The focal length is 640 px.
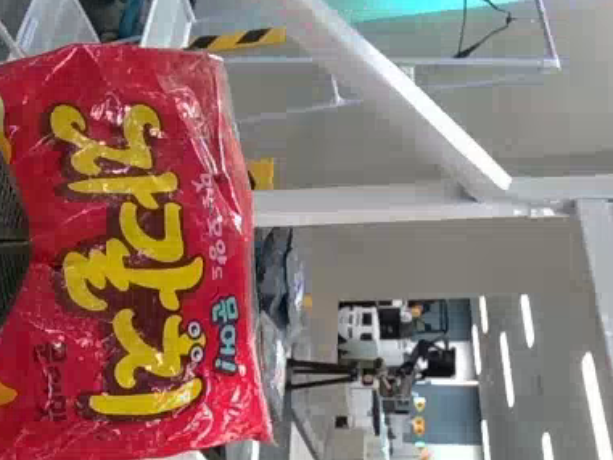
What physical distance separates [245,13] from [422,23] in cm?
70.4

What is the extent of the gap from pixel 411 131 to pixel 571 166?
169.0cm

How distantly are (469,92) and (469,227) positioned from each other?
1.368ft

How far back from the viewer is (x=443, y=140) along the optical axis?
0.298 meters

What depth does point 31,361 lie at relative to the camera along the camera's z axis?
15.3 centimetres

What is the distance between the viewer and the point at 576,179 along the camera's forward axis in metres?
0.324

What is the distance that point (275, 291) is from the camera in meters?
1.535

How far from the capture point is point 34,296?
0.154 meters

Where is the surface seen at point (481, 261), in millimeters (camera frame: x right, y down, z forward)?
(582, 107, 2199)

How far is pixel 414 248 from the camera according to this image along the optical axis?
85.18 inches

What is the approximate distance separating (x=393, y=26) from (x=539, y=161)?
75.1cm

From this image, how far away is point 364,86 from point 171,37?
1945mm

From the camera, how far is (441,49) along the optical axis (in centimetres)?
215.5

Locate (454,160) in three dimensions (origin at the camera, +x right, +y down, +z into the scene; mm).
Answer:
(69, -33, 308)

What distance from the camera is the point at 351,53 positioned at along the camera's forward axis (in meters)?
0.252

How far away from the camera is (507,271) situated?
223.3cm

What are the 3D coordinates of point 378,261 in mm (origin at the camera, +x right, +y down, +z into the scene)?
(246, 110, 2246)
